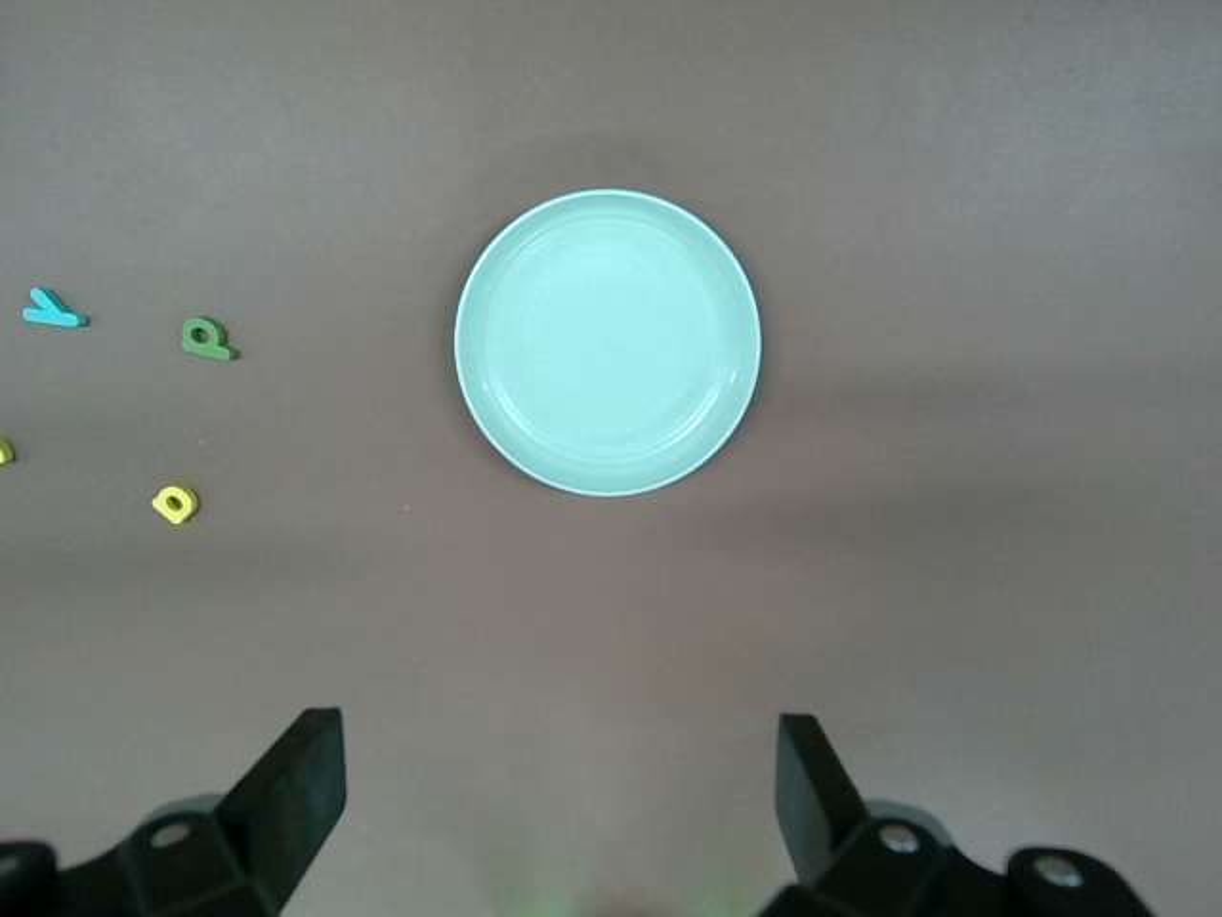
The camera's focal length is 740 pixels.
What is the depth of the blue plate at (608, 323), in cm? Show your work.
Actual size ≈ 19.8 cm
Edge pixels: (607, 190), (607, 495)
Apparent size = 495 - 190 = 305 px
Depth = focal length · actual size / apparent size = 740 · 19.8 / 305 = 48.0 cm
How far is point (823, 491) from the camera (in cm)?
53.4
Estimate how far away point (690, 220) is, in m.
0.457
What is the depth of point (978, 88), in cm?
46.2
